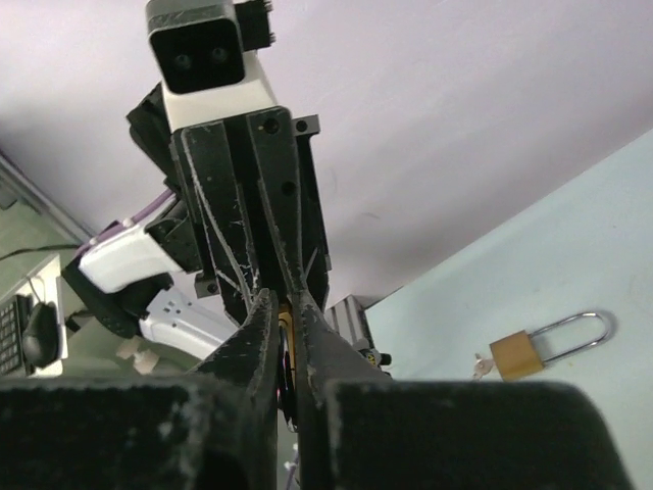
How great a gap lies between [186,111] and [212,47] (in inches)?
1.39

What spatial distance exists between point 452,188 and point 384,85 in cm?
21.6

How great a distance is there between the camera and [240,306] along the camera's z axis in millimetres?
225

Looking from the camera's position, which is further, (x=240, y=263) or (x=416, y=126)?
(x=416, y=126)

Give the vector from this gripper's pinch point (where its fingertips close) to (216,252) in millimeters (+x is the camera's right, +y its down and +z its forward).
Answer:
(-44, -14, 75)

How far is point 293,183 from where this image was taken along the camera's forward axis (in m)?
0.208

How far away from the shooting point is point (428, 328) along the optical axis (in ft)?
2.190

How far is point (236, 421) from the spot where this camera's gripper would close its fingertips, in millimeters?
109

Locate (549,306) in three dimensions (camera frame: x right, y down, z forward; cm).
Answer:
(27.3, 7.6, 56.3)

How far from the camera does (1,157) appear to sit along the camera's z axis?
664mm

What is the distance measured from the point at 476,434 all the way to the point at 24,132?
82.7cm

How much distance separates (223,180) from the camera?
0.205m

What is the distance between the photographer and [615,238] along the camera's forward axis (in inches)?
22.88

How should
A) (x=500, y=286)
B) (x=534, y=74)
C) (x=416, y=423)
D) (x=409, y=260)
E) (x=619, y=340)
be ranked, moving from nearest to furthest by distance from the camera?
1. (x=416, y=423)
2. (x=619, y=340)
3. (x=500, y=286)
4. (x=534, y=74)
5. (x=409, y=260)

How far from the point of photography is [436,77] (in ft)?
2.285

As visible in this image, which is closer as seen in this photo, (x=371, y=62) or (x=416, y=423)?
(x=416, y=423)

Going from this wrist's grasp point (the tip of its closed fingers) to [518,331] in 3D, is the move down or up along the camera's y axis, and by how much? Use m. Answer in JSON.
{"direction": "down", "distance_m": 0.085}

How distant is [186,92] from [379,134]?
540mm

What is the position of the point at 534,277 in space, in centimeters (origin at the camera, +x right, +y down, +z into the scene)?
(27.8, 4.3, 61.4)

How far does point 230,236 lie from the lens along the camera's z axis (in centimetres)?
19.4

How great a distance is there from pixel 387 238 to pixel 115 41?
1.784 ft

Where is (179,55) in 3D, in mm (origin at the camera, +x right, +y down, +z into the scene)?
(-71, -91, 204)

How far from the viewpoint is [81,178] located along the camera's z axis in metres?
0.706

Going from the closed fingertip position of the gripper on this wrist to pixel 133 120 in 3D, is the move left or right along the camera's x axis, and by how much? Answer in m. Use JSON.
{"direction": "left", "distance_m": 0.119}

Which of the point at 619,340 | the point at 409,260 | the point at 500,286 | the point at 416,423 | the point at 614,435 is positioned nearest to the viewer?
the point at 416,423

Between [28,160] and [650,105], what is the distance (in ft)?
3.344

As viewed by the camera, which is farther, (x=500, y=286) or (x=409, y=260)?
(x=409, y=260)
